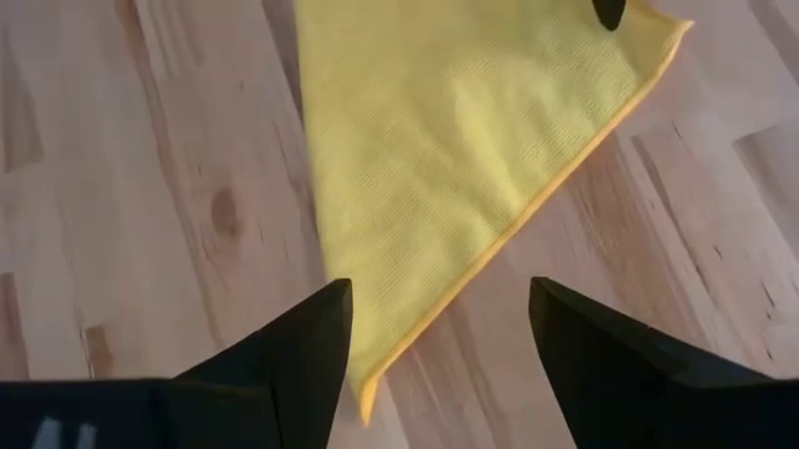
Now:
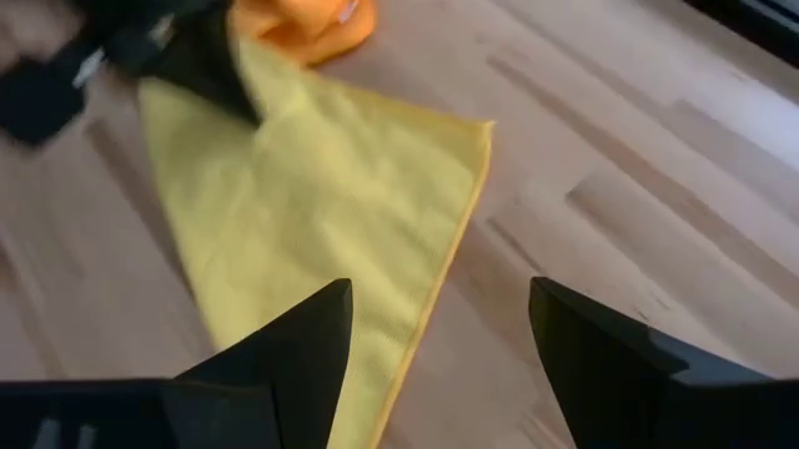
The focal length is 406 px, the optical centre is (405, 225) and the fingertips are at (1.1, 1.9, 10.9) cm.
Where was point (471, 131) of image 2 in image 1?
[662, 27]
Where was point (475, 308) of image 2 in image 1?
[582, 222]
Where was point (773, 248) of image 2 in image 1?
out of view
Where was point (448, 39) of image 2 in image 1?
out of view
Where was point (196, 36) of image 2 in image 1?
out of view
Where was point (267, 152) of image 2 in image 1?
out of view
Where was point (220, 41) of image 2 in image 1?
out of view
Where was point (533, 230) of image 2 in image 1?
[681, 164]
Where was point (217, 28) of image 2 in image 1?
out of view
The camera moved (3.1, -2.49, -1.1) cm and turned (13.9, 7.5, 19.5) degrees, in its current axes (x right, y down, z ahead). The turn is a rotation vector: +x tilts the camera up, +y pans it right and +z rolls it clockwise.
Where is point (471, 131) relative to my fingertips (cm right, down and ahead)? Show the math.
In image 1: (662, 27)
Lens distortion: small
Without the rotation = (662, 27) rotated by (-13.9, -7.5, -19.5) degrees = (522, 91)
Shift in x = 522 - 471 = 51 px
Pixels from centre = 522 - 405 = 117 px
Depth = (focal length * move right - pixels from centre * move ahead) / shift = (406 * 3.1 - 117 * (-1.1)) / 51 = (1258.6 - (-128.7)) / 51 = 1387.3 / 51 = 27.2 cm
Right of the camera = (x - centre x) * depth / focal length = (471 - 405) * 27.2 / 406 = 4.4 cm
Down from the camera = (y - centre y) * depth / focal length = (131 - 225) * 27.2 / 406 = -6.3 cm
From the fingertips = (right, down, depth) - fingertips = (4.4, -6.3, 27.2) - (1.1, 1.9, 10.9) = (3.3, -8.2, 16.3) cm
Between the fingers? no
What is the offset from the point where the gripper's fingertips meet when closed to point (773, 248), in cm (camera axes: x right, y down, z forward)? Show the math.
In image 1: out of view, so can't triangulate
Estimated depth: about 24.1 cm
Right of the camera: about 22.1 cm
Down from the camera: about 1.4 cm
From the fingertips = (right, down, depth) - fingertips = (22.1, 1.4, 24.1) - (1.1, 1.9, 10.9) = (21.0, -0.5, 13.2) cm
Between the fingers? no
